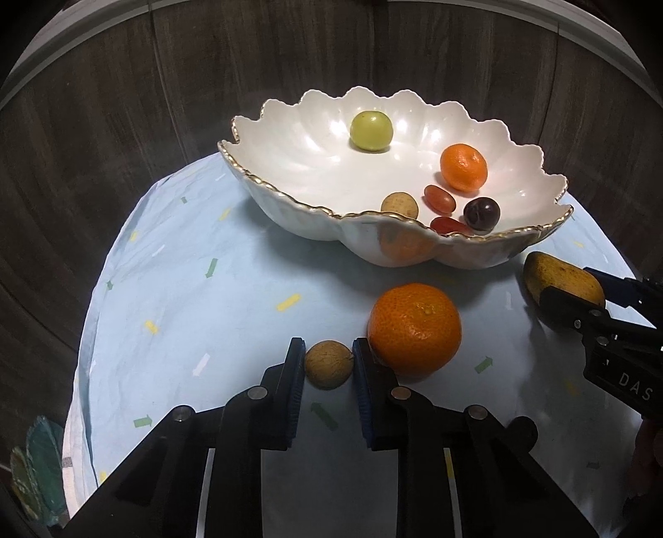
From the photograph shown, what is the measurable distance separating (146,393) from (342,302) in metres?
0.127

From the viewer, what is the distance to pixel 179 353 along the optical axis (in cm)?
12.2

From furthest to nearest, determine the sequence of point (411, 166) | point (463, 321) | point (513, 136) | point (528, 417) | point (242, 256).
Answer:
point (513, 136) > point (411, 166) > point (242, 256) > point (463, 321) > point (528, 417)

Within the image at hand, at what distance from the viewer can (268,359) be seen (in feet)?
0.403

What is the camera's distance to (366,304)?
0.143 m

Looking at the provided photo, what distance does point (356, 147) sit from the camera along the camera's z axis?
0.825 ft

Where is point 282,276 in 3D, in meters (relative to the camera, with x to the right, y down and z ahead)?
(-0.029, -0.003, 0.156)

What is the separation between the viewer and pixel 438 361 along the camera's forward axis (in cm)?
9.5

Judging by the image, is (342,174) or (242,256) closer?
(242,256)

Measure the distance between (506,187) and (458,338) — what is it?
182 millimetres

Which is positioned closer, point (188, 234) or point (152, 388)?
point (152, 388)

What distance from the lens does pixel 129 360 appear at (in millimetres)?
117

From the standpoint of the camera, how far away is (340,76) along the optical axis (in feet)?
1.282

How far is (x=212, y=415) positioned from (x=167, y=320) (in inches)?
3.64

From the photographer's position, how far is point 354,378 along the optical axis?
11.0 cm

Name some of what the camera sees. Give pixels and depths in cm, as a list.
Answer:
- orange (414, 329): 9.7 cm
- longan (328, 364): 10.3 cm

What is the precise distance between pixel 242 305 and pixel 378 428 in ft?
0.349

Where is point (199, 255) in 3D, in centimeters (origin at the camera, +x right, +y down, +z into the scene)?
(-9.4, -1.9, 16.9)
